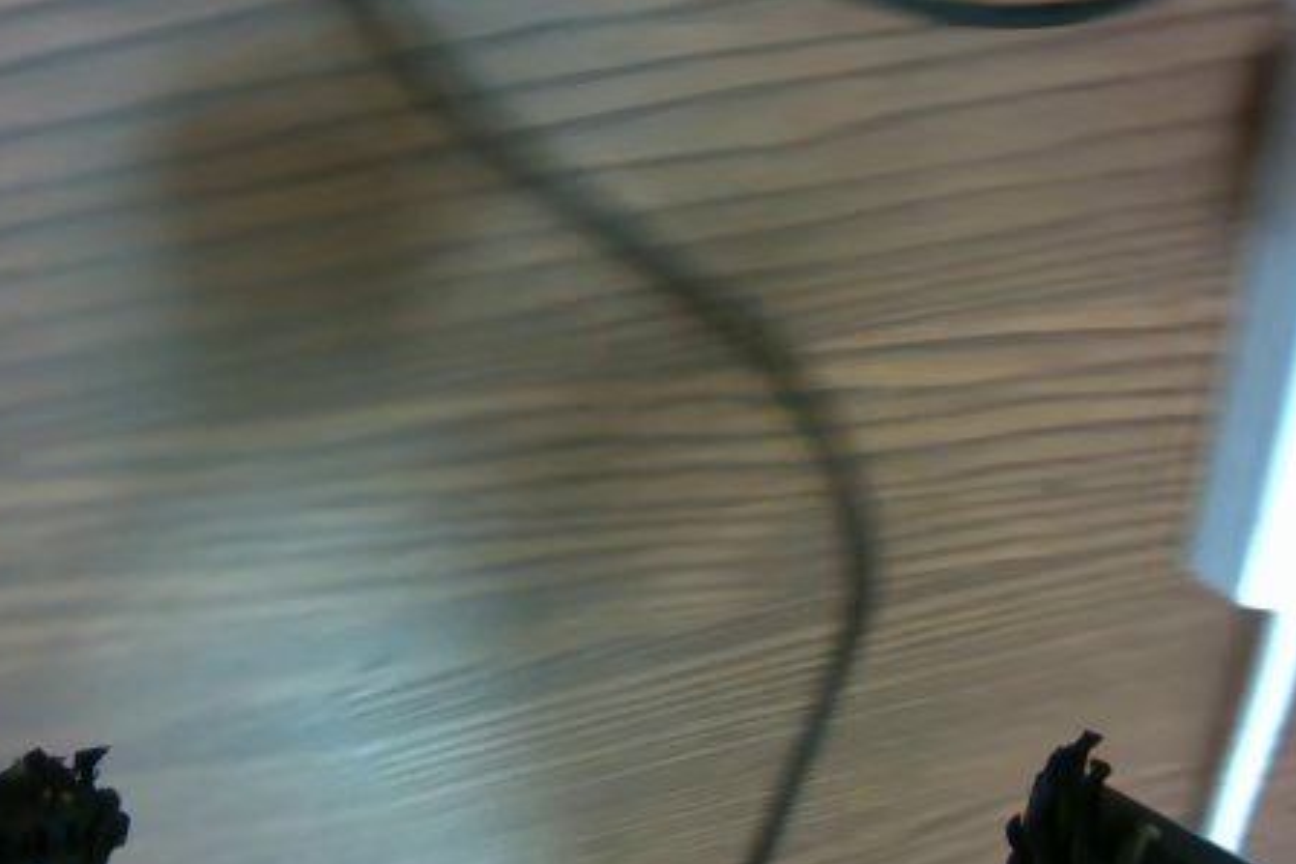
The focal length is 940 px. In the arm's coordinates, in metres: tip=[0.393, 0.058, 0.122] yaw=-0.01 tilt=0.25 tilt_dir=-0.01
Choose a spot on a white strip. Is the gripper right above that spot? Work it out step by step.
White strip: pixel (1288, 627)
Where the gripper would land: (425, 391)
Gap right in the picture ~ 0.268 m
Gap up in the picture ~ -0.098 m
Picture right, in the arm's axes = (cos(yaw), sin(yaw)) = (cos(-0.01), sin(-0.01)) = (1.000, -0.010)
Picture up, in the arm's axes = (-sin(yaw), cos(yaw)) = (0.010, 1.000)
Move = gap right * picture right + gap up * picture up = 0.268 * (1.000, -0.010) + (-0.098) * (0.010, 1.000) = (0.267, -0.101) m
Target = tip + move = (0.393, 0.058) + (0.267, -0.101) = (0.660, -0.043) m
Length of the move = sqrt(0.267**2 + (-0.101)**2) = 0.285 m
Lined up (within 0.02 m)? 0.285 >= 0.02, so no
